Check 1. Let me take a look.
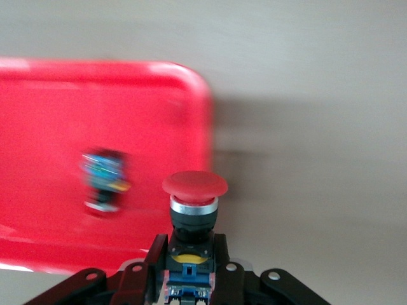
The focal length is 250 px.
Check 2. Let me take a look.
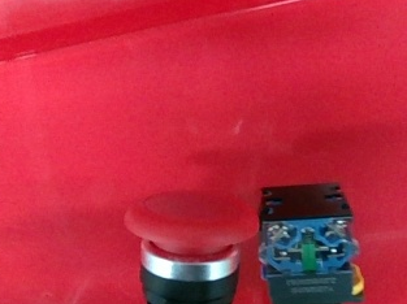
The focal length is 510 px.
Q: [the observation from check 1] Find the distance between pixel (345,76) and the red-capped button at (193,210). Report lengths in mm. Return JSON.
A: {"result_mm": 211}
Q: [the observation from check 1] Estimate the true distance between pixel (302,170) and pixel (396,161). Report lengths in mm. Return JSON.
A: {"result_mm": 97}
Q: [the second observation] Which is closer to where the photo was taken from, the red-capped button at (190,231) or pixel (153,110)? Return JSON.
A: {"result": "red-capped button at (190,231)"}
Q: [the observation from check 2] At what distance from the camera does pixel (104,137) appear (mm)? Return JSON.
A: {"result_mm": 204}
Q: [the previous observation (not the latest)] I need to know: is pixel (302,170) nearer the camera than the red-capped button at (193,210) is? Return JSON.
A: {"result": false}
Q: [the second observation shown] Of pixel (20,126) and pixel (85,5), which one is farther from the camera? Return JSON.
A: {"result": "pixel (20,126)"}
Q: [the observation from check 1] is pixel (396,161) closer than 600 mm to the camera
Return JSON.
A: {"result": true}
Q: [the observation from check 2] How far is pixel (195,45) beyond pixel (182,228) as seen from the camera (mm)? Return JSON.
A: {"result_mm": 48}
